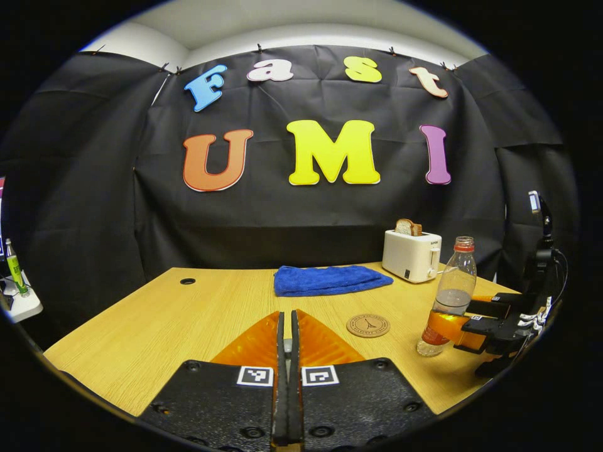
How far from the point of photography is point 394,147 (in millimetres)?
648

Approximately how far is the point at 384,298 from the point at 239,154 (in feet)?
2.33

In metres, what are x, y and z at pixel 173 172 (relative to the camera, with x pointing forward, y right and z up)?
(0.664, -0.514, 0.251)

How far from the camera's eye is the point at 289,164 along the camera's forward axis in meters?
0.67

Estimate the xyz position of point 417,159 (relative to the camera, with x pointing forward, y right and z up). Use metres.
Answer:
(0.639, 0.446, 0.287)

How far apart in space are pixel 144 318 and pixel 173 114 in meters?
0.95

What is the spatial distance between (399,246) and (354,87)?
0.74m

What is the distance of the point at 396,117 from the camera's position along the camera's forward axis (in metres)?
0.64

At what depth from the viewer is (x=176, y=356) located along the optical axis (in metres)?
0.20

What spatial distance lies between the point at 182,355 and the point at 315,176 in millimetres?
664

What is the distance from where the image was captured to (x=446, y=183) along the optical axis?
2.101ft

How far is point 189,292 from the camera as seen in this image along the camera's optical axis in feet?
1.49

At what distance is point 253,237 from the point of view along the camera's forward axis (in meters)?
0.68

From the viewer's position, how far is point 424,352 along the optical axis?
205mm
